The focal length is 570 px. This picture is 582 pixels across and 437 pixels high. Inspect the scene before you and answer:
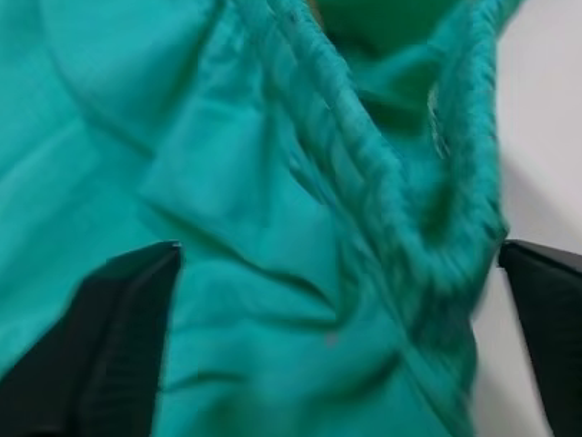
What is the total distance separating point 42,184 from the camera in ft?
0.511

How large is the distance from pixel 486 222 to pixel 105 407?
62mm

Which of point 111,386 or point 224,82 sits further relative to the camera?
point 224,82

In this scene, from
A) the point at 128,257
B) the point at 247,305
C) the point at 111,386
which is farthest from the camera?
the point at 247,305

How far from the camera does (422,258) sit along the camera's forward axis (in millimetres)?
88

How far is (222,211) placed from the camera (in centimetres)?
13.1

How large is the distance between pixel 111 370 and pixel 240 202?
0.067 m

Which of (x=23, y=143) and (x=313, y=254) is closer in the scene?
(x=313, y=254)

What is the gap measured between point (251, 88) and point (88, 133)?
2.06 inches

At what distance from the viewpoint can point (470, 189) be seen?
0.291 ft

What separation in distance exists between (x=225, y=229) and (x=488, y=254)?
2.42 inches

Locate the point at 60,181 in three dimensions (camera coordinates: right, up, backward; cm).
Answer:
(-6.4, 1.0, -15.6)

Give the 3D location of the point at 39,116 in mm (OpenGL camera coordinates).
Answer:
(-75, 30, -166)

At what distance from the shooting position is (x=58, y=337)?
6.9cm

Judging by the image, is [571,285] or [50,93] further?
[50,93]

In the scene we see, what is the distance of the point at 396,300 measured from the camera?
9.8cm

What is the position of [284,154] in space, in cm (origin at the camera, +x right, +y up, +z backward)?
(-0.1, 1.5, -13.2)

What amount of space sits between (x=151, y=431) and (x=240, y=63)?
0.299 ft

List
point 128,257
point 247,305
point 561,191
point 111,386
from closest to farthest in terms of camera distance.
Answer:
point 111,386
point 128,257
point 247,305
point 561,191

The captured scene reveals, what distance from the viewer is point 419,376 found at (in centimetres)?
10.0

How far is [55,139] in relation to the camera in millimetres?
160

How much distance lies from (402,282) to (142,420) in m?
0.045

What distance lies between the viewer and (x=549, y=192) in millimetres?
223
